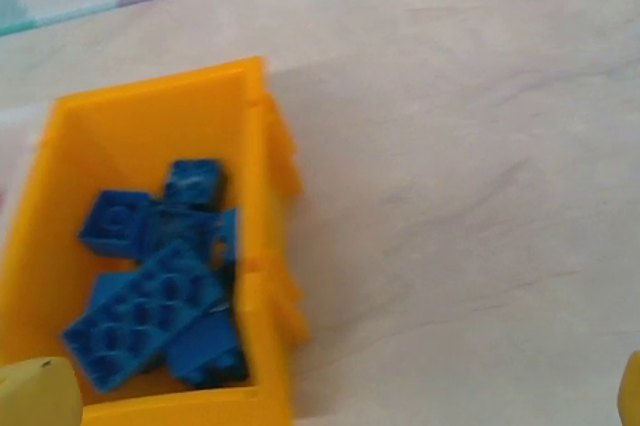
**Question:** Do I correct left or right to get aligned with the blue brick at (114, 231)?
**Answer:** To reach the blue brick at (114, 231), the hand has to go left.

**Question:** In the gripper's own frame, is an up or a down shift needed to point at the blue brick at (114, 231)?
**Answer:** For pointing at the blue brick at (114, 231), the required vertical shift in the tool frame is down.

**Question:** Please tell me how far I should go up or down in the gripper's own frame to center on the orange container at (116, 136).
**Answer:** The up/down move of the end effector in its own frame that lines it up with the orange container at (116, 136) is 4.1cm down.

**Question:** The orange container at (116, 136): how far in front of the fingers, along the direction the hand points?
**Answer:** Along the gripper's pointing direction, the orange container lies ahead of the fingertips by 21.7cm.

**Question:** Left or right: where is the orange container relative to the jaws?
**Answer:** The lateral correction needed for the orange container is to the left.

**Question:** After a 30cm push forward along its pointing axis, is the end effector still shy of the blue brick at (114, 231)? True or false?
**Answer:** false

